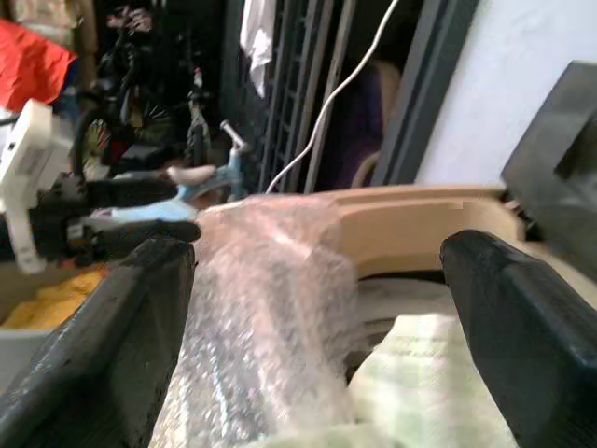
1. Is point <567, 47> nearer to the point the photo was taken from than point <274, 378>? (yes/no)
no
2. Point <549, 98> and point <187, 388>: which is further from the camera?
point <549, 98>
3. distance camera point <569, 201>
(in metres) Number only.
0.339
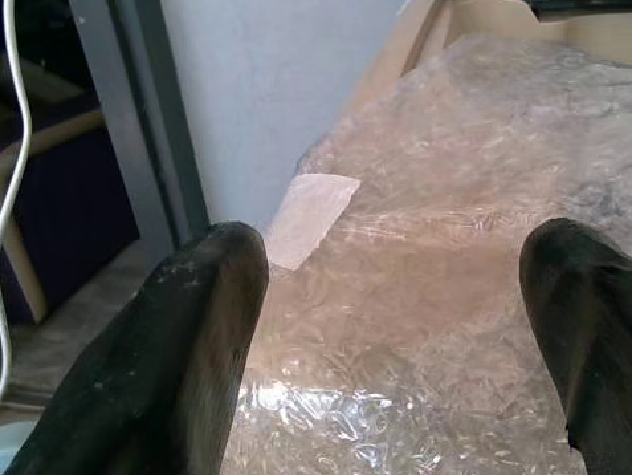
4. Is point <182, 235> nearer to the point the photo was taken from than point <445, 198>? (yes/no)
no
5. Point <251, 336> and point <114, 39>: which is further from the camera?
point <114, 39>
6. distance camera point <150, 137>
(in metres) Number only.
0.678
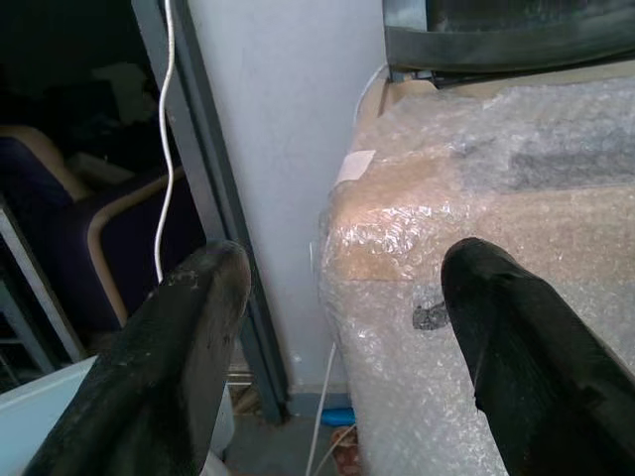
7. Is point <463, 147> nearer to the point the photo was taken from than point <536, 221>? (yes/no)
no
8. Point <335, 427> and point <343, 262>: which is further from the camera?
point <335, 427>
9. distance camera point <412, 355>
(in metres) Number only.
0.285
